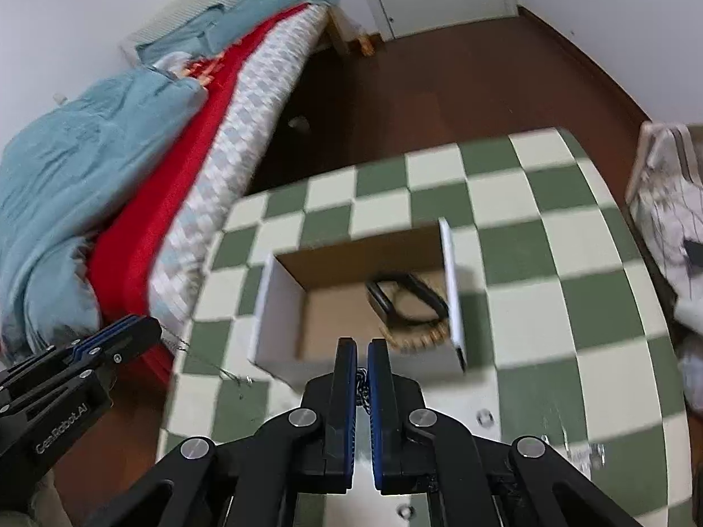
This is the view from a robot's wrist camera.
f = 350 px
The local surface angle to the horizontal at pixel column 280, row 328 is 89°.
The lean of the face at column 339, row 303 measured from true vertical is 88°.
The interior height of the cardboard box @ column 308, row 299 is 7 cm.
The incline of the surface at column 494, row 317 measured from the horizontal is 0°.
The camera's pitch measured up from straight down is 41°.
